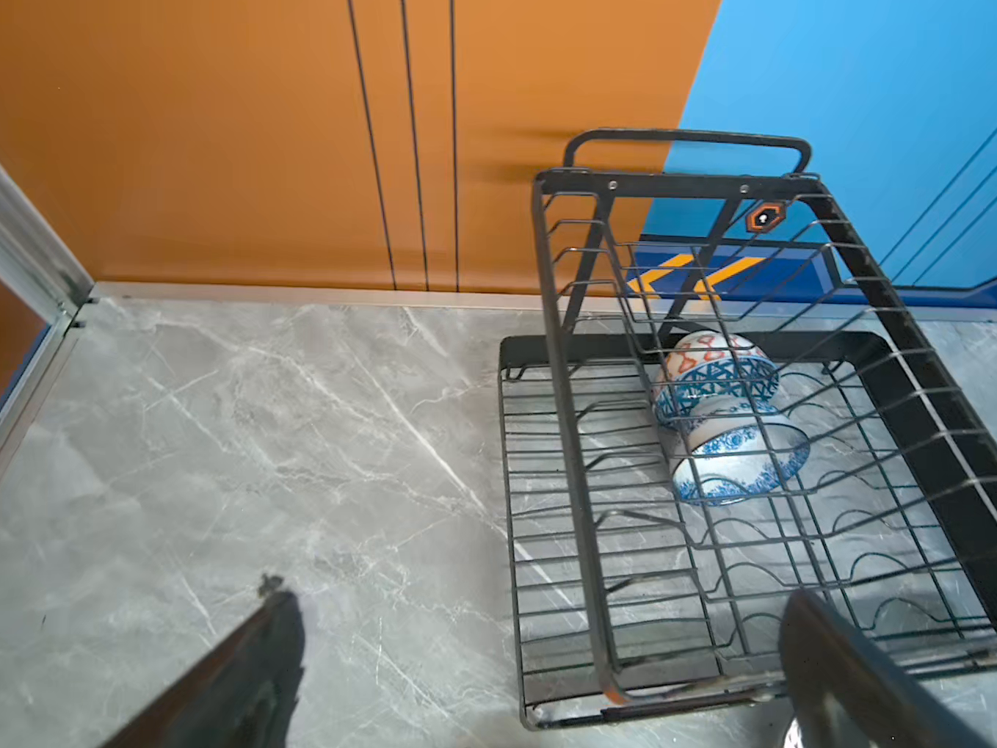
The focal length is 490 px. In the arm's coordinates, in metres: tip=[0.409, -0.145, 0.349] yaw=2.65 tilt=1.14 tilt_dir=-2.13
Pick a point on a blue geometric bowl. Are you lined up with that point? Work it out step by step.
Blue geometric bowl: pixel (712, 371)
Spot straight below the gripper: (475, 722)
Gap right in the picture ≈ 0.176 m
Gap up in the picture ≈ 0.219 m
Picture right, in the arm's axes = (cos(yaw), sin(yaw)) = (cos(2.65), sin(2.65)) = (-0.882, 0.472)
Picture up, in the arm's axes = (-sin(yaw), cos(yaw)) = (-0.472, -0.882)
Move = gap right × picture right + gap up × picture up = 0.176 × (-0.882, 0.472) + 0.219 × (-0.472, -0.882) = (-0.259, -0.110) m
New position = tip + move = (0.409, -0.145) + (-0.259, -0.110) = (0.150, -0.255) m
Distance to move = √((-0.259)² + (-0.110)²) = 0.281 m
Lined up (within 0.02 m)? 0.281 ≥ 0.02, so no
